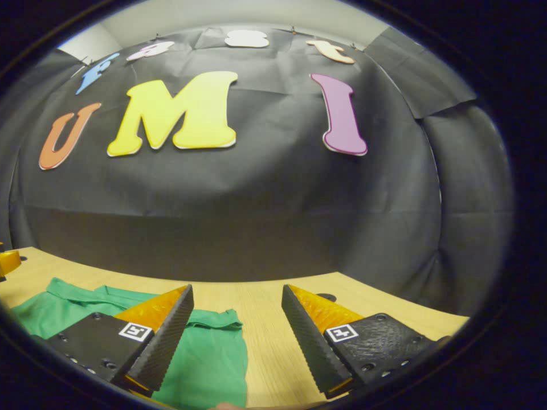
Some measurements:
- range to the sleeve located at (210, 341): 166 millimeters
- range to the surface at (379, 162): 469 millimeters
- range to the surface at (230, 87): 402 millimeters
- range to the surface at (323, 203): 429 millimeters
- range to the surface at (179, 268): 354 millimeters
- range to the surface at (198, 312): 242 millimeters
